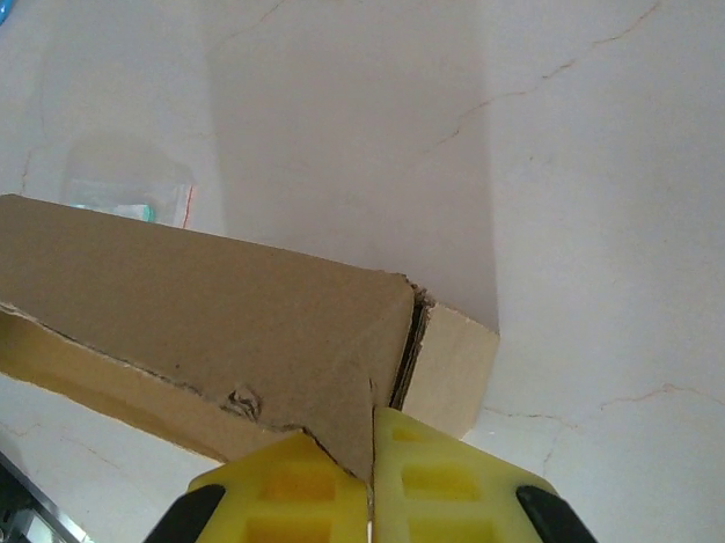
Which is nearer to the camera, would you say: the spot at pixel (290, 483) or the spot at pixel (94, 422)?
the spot at pixel (290, 483)

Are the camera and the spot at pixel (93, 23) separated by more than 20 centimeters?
yes

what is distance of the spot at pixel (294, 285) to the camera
about 10.9 centimeters

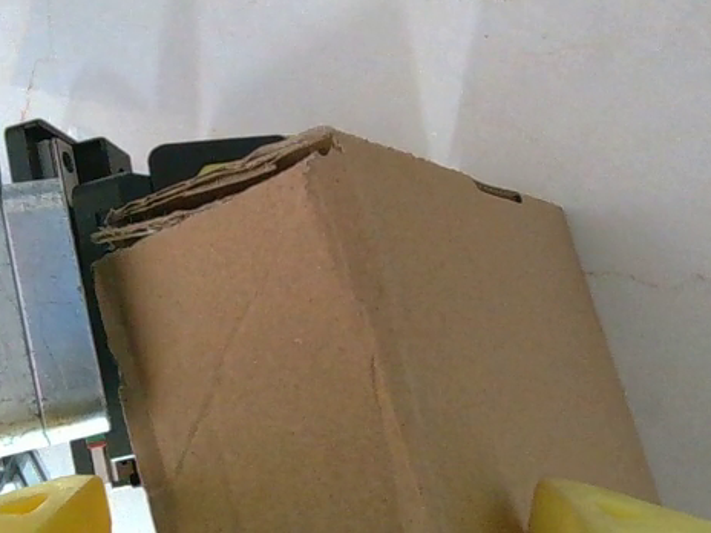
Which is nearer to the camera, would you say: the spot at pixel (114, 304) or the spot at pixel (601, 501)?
the spot at pixel (601, 501)

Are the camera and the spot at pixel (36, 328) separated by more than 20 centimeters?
no

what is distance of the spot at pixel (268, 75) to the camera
about 28.7 centimeters

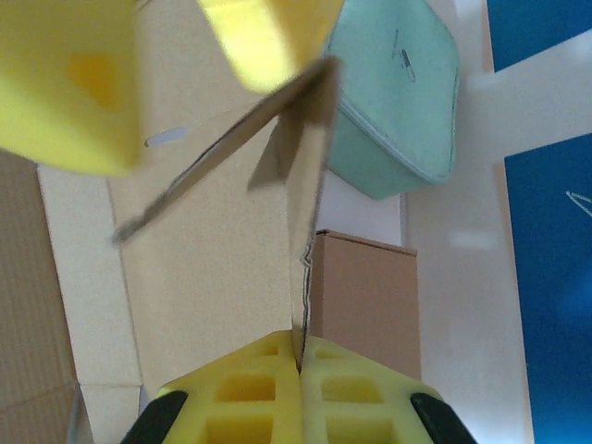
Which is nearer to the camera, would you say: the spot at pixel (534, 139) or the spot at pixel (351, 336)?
the spot at pixel (351, 336)

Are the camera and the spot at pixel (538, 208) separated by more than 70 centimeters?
no

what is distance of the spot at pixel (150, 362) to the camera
about 21.8 centimeters

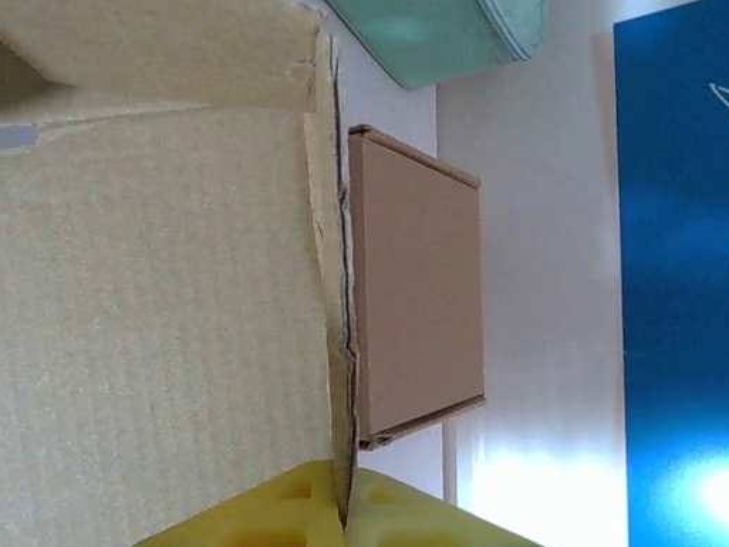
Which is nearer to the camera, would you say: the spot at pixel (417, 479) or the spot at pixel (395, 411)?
the spot at pixel (395, 411)

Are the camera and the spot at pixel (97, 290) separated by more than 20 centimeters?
no

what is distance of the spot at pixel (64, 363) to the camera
about 12.4 centimeters

